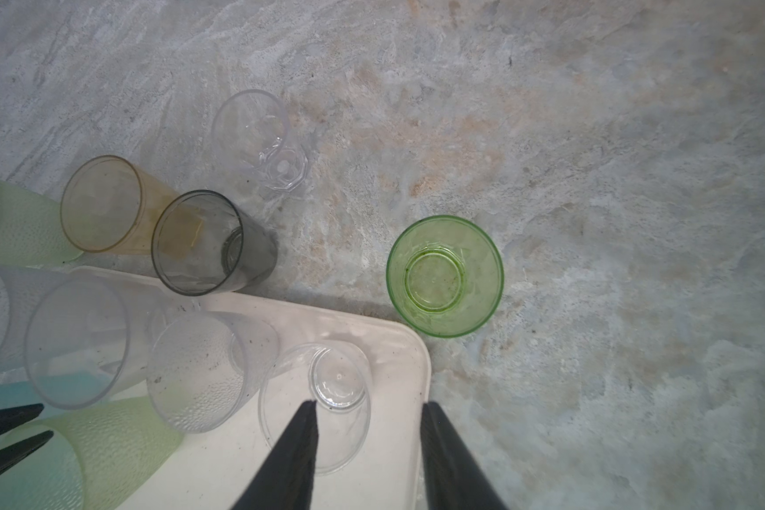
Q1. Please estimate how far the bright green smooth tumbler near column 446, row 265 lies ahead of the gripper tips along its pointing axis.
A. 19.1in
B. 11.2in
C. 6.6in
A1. C. 6.6in

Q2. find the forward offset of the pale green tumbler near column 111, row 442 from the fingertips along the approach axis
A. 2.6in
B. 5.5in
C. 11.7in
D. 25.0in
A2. A. 2.6in

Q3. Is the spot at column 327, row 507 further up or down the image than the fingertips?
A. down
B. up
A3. A. down

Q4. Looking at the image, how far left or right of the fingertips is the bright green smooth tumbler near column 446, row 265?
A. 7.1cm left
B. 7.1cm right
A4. B. 7.1cm right

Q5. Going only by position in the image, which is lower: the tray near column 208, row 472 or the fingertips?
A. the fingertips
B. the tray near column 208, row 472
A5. B. the tray near column 208, row 472

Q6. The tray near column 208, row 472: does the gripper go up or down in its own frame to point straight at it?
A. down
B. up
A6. A. down

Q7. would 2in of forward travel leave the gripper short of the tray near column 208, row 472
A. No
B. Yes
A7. B. Yes

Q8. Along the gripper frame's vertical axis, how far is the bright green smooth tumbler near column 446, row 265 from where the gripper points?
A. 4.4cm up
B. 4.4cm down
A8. B. 4.4cm down

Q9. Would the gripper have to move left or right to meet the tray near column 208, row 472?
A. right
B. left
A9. B. left

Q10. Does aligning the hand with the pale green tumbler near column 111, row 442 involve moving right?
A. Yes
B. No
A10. B. No

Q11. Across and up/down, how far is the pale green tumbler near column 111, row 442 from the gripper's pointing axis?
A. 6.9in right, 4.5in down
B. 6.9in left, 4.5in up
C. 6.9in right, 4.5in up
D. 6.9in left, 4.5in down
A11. D. 6.9in left, 4.5in down

